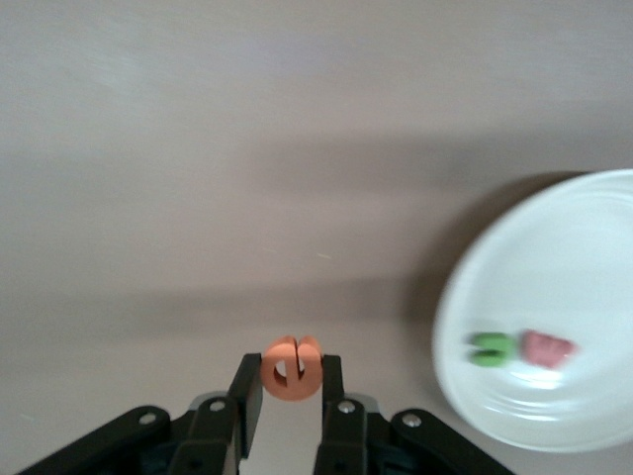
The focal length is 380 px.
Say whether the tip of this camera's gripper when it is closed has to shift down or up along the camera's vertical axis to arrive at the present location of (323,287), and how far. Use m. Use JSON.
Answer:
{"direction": "up", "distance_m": 0.029}

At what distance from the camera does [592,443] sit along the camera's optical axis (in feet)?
0.886

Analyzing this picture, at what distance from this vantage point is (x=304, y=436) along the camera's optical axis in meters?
0.284

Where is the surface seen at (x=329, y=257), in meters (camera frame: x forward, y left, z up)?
(0.241, -0.007, -0.012)

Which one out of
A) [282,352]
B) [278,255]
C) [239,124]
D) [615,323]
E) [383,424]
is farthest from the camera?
[615,323]

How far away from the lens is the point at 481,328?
0.839 feet

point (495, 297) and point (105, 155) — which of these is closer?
point (105, 155)

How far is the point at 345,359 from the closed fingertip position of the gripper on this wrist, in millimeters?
108

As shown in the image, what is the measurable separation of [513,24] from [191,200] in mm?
205

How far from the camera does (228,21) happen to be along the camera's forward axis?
0.199m

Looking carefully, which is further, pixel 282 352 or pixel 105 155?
pixel 105 155

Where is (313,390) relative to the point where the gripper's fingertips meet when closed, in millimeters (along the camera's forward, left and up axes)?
(-14, -8, 0)

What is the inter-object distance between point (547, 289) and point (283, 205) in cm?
18.1

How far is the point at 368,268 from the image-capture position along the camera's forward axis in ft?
0.802

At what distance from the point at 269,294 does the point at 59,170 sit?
0.142m

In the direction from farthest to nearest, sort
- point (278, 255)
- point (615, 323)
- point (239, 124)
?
point (615, 323)
point (278, 255)
point (239, 124)

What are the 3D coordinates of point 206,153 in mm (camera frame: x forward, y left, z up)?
(219, 65, 49)

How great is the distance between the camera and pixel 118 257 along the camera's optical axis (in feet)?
0.772

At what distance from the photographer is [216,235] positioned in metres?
0.234

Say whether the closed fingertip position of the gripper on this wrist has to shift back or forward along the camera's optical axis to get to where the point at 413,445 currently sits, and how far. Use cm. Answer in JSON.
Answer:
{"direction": "back", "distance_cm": 6.4}

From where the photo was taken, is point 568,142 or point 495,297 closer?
point 568,142

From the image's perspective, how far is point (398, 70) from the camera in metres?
0.210

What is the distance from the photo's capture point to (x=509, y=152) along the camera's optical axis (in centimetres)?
22.6

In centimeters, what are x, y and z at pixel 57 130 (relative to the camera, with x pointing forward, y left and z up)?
(21.1, 14.6, 6.1)

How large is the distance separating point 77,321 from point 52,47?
0.163m

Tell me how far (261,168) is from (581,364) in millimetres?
261

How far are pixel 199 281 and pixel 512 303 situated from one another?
0.673 feet
